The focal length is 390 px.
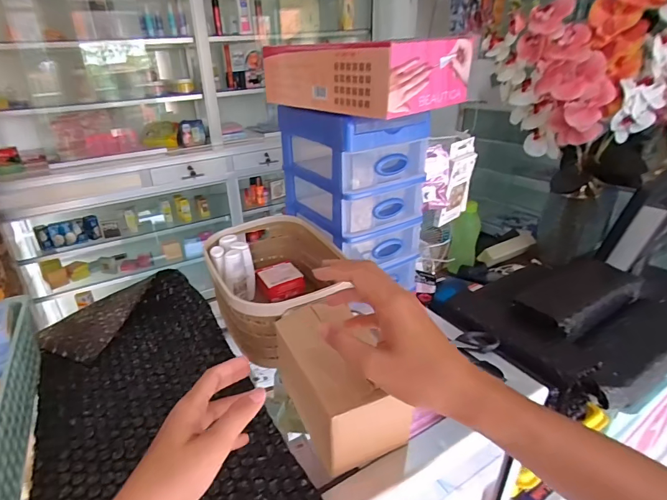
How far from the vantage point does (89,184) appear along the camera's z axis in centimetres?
154.0

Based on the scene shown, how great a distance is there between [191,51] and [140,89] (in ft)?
1.072

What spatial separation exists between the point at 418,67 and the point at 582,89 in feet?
2.290

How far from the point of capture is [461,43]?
42.1 centimetres

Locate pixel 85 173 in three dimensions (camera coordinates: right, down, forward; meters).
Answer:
(-1.059, -0.327, 1.550)

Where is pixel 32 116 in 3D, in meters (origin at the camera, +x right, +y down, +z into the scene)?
(-1.305, -0.578, 1.554)

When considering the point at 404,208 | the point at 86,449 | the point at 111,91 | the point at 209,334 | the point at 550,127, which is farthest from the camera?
the point at 111,91

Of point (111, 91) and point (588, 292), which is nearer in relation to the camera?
point (588, 292)

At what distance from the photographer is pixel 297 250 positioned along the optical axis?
1.924ft

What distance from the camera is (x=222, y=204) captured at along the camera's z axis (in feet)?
6.565

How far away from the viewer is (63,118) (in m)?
1.575

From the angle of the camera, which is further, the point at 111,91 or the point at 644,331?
the point at 111,91

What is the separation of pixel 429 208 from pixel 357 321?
0.339 m

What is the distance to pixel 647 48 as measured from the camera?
845mm

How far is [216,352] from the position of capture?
45.3 centimetres

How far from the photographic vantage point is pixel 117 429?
37.4 cm

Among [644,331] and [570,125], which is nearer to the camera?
[644,331]

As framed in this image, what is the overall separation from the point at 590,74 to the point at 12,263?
1.730 meters

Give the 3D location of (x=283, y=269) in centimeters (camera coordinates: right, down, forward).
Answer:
(-7.9, 3.0, 58.6)

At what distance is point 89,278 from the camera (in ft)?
5.368

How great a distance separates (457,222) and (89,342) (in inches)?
36.06

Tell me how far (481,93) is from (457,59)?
8.147 feet

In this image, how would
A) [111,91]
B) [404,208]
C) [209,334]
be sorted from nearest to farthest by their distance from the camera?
[209,334] → [404,208] → [111,91]
